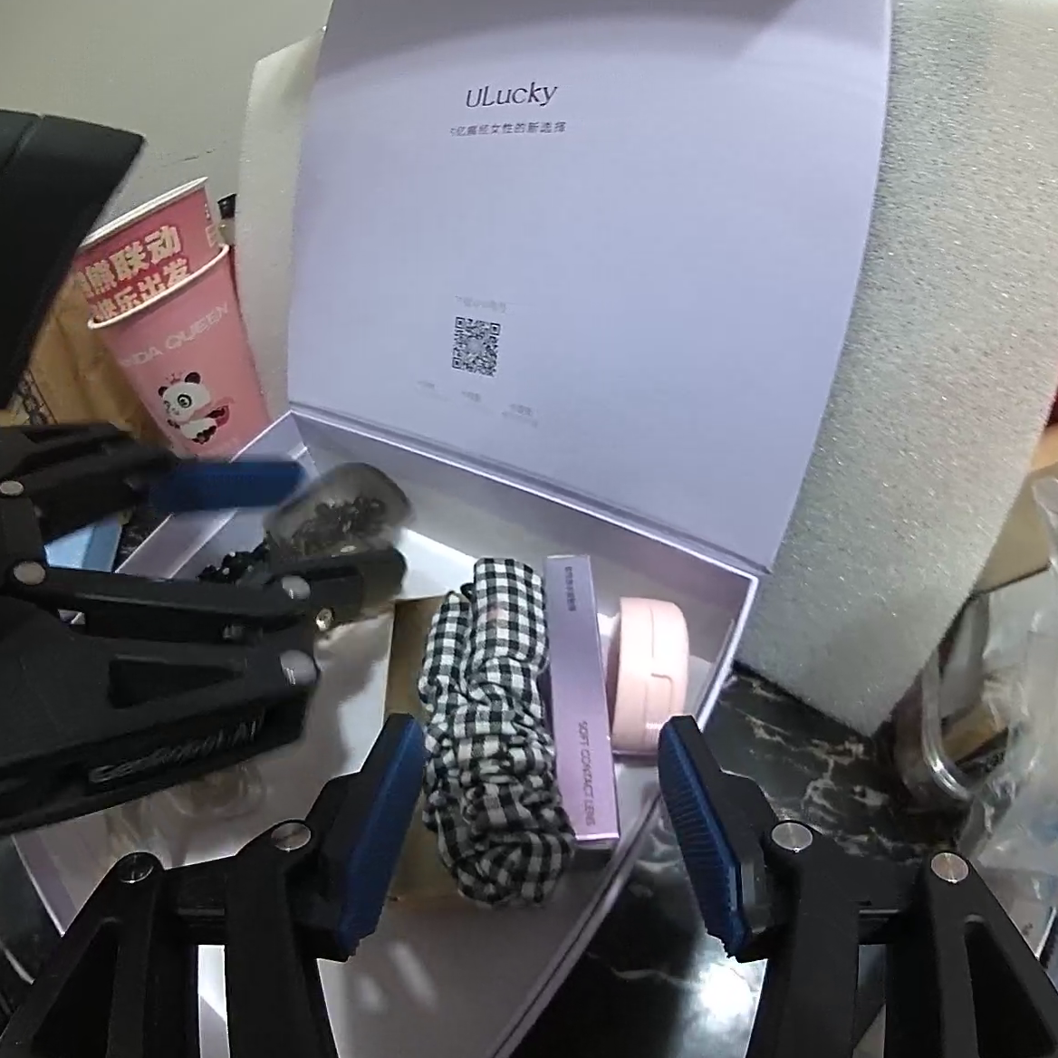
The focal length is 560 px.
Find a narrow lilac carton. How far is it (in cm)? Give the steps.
Position in the image: (585, 741)
Opposite edges: (550, 705), (606, 700)
Apparent span = √((606 − 550)² + (705 − 700)²) = 56 px
True span ≈ 1.5 cm
Depth = focal length × true span ÷ apparent span = 560 × 1.5 ÷ 56 = 15.0 cm
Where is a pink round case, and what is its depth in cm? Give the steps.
Position in the image: (649, 668)
Opposite edges: (609, 674), (688, 682)
Apparent span = √((688 − 609)² + (682 − 674)²) = 79 px
True span ≈ 2.3 cm
Depth = focal length × true span ÷ apparent span = 560 × 2.3 ÷ 79 = 16.3 cm
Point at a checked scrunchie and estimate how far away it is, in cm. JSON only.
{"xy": [495, 732], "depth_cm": 12.9}
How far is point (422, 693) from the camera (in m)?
0.148
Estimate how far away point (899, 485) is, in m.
0.129
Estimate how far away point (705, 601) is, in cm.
18.1
